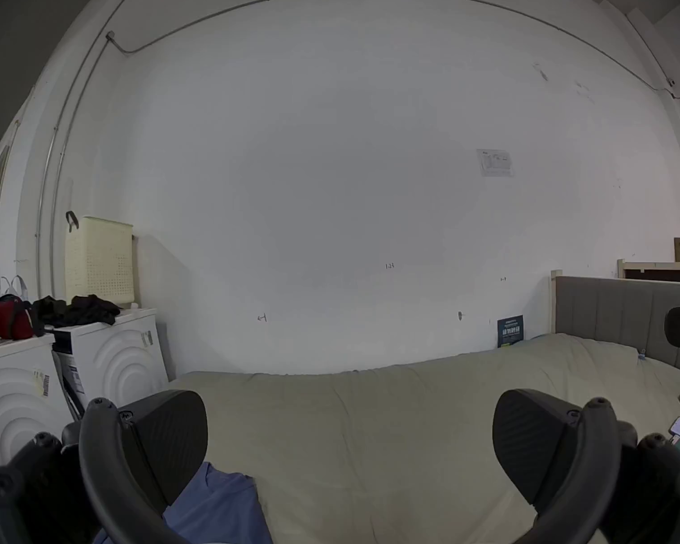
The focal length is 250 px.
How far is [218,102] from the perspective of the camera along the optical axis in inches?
48.08

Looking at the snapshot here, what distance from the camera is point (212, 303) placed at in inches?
48.56

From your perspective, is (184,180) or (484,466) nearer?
(484,466)

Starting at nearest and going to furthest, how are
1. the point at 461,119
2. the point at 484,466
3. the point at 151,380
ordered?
the point at 484,466 → the point at 151,380 → the point at 461,119

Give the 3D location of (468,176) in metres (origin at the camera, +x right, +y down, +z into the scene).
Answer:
(0.675, -0.506, 1.168)

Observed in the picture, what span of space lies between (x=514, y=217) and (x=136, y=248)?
2223 mm

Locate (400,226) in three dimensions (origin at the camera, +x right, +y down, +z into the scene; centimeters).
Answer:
(29.0, -21.7, 118.3)

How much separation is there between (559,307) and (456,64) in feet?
5.24

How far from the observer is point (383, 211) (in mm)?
1186

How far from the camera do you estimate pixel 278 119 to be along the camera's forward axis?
47.42 inches

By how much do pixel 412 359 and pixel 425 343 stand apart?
9.9cm

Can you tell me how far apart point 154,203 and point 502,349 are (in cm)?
209.8

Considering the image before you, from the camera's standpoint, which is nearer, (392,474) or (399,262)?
(392,474)

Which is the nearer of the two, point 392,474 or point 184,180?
point 392,474

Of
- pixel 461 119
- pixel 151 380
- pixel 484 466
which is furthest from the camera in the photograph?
pixel 461 119

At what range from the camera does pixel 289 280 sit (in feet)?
3.96

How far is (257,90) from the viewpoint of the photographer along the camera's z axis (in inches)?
47.61

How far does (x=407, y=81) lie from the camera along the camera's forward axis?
117.4 cm

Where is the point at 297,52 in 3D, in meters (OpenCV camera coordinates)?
(-0.283, -1.372, 1.197)

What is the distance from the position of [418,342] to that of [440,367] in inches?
7.33

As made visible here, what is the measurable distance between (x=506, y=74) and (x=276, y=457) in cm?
230.6

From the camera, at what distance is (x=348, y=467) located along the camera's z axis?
0.49 meters

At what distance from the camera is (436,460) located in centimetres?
46.5
